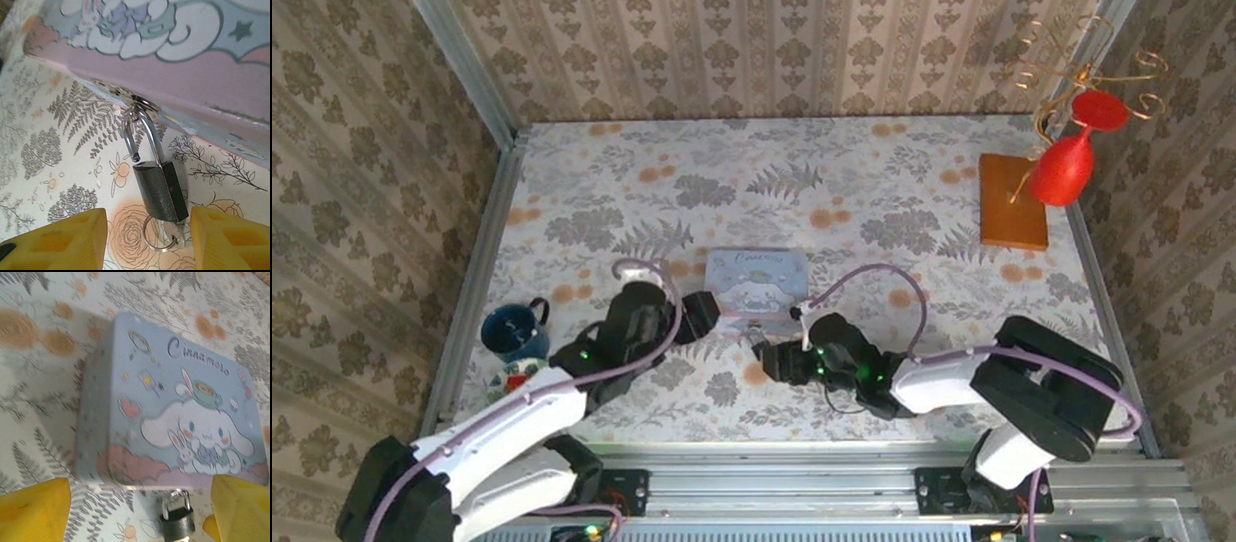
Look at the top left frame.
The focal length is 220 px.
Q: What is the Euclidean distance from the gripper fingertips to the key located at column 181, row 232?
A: 1.5 inches
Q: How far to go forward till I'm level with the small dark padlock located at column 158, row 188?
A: 0.9 inches
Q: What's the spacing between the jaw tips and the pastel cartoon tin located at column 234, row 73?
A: 2.7 inches
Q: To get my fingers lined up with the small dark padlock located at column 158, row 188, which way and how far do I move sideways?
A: right: 0.2 inches
